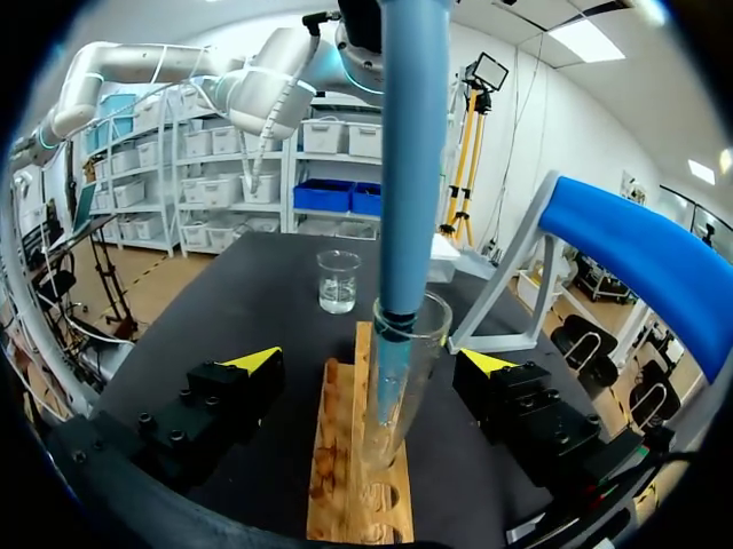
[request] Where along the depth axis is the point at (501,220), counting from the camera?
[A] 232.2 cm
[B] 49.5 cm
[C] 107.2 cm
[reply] [A]
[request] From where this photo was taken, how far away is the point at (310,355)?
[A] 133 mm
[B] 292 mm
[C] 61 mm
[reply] [B]
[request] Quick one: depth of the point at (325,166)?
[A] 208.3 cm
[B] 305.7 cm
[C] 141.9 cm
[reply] [A]
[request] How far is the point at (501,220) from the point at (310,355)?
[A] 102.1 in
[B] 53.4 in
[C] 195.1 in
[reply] [A]
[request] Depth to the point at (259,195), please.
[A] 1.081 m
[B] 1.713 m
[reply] [B]
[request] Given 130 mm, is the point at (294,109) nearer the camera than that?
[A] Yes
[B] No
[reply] [B]
